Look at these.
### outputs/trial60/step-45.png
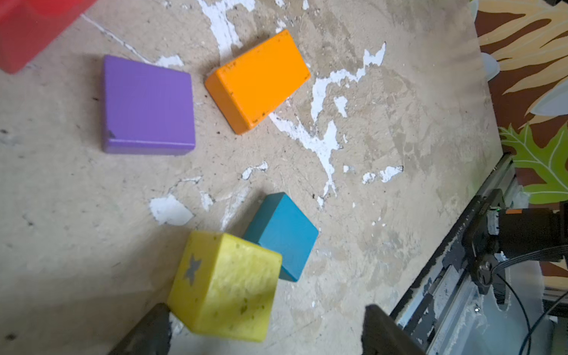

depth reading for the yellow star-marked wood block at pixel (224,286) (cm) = 9
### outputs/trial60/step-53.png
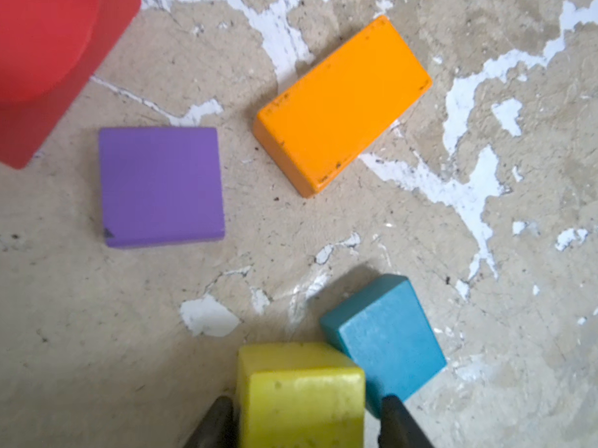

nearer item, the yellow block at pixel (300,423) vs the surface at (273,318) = yellow block at pixel (300,423)
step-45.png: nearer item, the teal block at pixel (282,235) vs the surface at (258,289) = surface at (258,289)
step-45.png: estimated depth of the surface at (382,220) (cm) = 21
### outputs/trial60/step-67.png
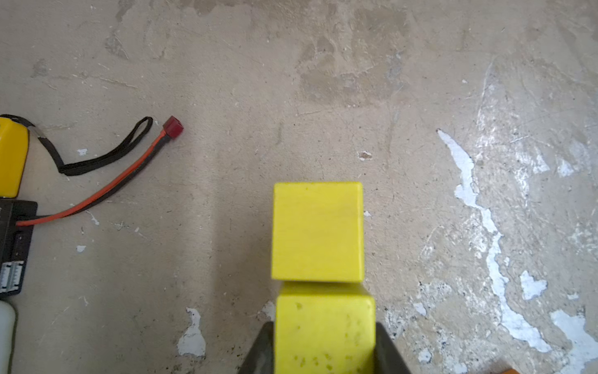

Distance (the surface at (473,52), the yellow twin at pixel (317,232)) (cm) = 18
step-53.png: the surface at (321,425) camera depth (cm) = 8
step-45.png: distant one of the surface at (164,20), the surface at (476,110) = surface at (476,110)
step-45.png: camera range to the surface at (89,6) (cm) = 9
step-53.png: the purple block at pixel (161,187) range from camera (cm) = 9
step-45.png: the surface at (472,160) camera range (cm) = 40
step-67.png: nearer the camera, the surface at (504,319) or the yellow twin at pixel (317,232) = yellow twin at pixel (317,232)
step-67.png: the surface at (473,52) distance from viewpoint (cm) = 19
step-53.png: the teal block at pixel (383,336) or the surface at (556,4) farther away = surface at (556,4)
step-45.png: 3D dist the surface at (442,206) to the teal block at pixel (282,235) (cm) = 25
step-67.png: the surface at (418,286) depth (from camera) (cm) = 18
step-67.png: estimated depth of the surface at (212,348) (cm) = 20
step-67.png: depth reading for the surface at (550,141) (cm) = 17
